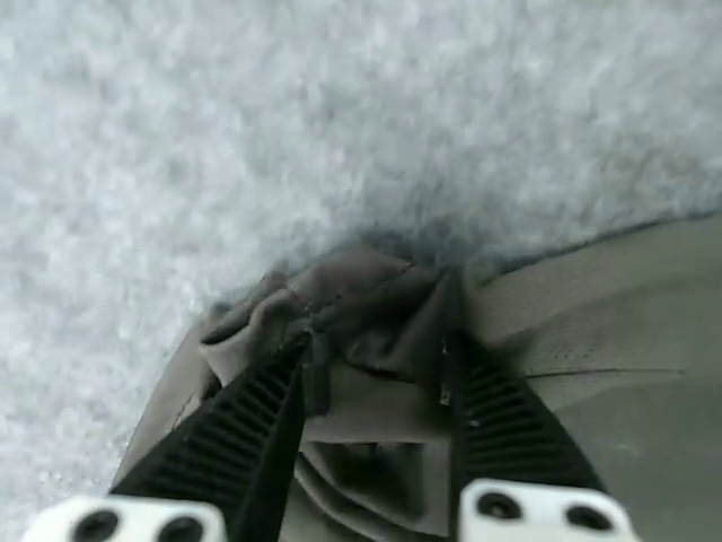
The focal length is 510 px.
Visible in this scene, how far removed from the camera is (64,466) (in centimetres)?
21.5

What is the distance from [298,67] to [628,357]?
0.104 metres

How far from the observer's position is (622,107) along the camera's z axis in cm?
11.2

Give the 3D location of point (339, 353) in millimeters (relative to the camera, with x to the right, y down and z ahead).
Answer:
(-2, 23, 133)

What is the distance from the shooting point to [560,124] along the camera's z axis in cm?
11.5

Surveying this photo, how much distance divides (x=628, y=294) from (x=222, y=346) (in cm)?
10.2

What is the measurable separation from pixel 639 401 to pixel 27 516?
26.5cm

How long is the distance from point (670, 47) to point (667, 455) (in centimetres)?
10.1

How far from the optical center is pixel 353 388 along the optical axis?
132mm

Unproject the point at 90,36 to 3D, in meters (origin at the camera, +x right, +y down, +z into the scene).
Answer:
(-0.054, -0.048, 0.109)

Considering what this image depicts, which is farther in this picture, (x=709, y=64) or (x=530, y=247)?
(x=530, y=247)

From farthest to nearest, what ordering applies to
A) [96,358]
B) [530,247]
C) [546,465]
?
1. [96,358]
2. [530,247]
3. [546,465]

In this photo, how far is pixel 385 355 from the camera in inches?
5.15

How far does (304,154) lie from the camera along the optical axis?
0.122 m

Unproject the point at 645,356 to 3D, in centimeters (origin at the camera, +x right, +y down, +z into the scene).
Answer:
(7.3, 2.2, 12.6)

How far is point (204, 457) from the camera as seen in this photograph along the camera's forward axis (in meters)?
0.087

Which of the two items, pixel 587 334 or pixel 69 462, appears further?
pixel 69 462

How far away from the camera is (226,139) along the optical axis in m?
0.121

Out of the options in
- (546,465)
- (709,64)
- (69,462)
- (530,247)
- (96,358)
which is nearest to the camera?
(546,465)

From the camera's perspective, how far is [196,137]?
4.78 inches

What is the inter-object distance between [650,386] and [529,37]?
0.088 meters

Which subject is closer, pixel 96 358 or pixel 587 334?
pixel 587 334

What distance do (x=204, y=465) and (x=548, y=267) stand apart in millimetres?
91
